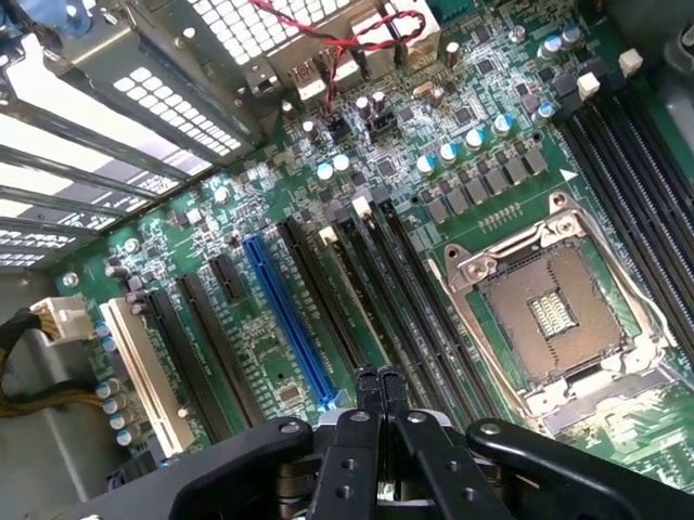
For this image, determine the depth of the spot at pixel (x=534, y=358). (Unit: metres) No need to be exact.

0.20 m

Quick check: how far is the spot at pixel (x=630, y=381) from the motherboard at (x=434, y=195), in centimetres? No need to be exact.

12 cm

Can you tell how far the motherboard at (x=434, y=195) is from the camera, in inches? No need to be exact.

8 in

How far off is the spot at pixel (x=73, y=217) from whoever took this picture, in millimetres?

202 mm

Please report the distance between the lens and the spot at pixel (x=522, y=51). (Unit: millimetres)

208 mm

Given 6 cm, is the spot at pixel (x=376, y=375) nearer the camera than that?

no

